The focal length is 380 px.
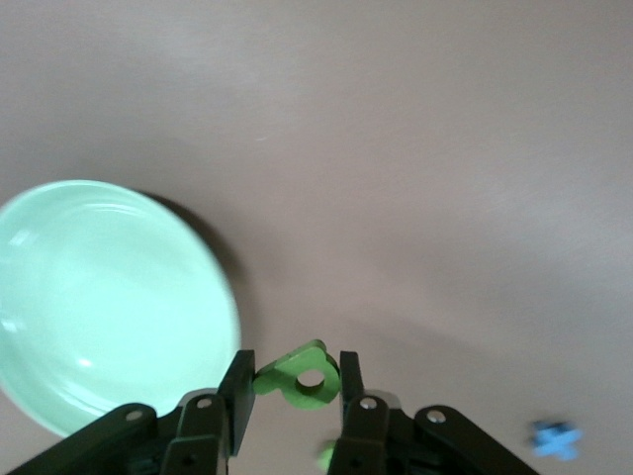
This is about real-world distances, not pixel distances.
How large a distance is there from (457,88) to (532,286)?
13.7 centimetres

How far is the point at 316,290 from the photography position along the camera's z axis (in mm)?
268

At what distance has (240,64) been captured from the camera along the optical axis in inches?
9.56

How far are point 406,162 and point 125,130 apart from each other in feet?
0.625

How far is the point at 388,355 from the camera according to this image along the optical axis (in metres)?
0.273

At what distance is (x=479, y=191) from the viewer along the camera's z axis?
242mm

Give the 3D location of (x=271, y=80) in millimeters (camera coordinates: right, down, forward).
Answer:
(-31, -102, 243)

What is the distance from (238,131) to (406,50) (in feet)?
0.379

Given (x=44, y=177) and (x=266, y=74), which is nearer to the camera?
(x=266, y=74)

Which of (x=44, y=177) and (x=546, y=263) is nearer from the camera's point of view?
(x=546, y=263)

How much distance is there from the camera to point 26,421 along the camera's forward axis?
322 mm

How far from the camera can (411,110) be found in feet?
0.777

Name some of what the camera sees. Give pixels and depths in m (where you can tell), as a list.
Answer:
- green plate (59,298): 0.288 m
- green lowercase letter (298,374)

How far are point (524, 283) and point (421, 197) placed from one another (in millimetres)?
89

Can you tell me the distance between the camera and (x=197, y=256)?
0.868ft

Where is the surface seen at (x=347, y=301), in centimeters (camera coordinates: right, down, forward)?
(1.9, 4.1, 26.7)

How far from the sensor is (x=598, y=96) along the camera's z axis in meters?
0.224
